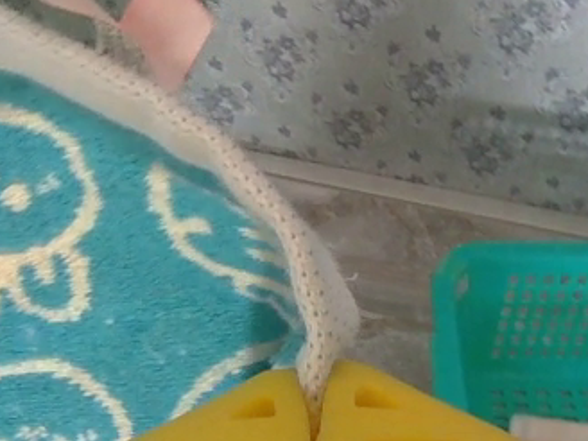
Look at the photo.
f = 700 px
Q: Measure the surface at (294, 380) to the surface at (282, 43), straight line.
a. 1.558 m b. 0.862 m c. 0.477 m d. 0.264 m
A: c.
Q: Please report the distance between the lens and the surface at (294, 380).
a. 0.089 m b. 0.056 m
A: a.
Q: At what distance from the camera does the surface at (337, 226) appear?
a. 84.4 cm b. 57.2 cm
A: b.
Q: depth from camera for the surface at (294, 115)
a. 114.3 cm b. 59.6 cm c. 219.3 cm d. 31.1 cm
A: b.
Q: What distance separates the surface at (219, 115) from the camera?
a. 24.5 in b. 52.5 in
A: a.
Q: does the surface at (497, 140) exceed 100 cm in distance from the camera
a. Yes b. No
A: b.
